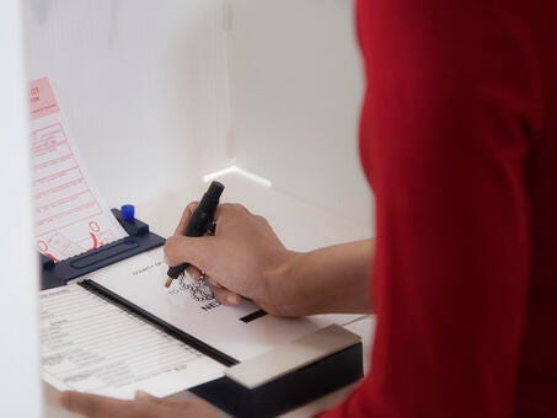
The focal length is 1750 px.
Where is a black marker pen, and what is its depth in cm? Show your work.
Location: (198, 224)
Edge pixels: (166, 287), (218, 182)
Apparent size = √((218 − 166)² + (287 − 182)²) = 117 px
True size ≈ 11.0 cm
Distance from the camera = focal length × true size ÷ apparent size = 1750 × 11.0 ÷ 117 = 164.5 cm
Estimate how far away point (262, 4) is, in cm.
183.0
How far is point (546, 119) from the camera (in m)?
1.138
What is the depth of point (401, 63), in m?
1.120
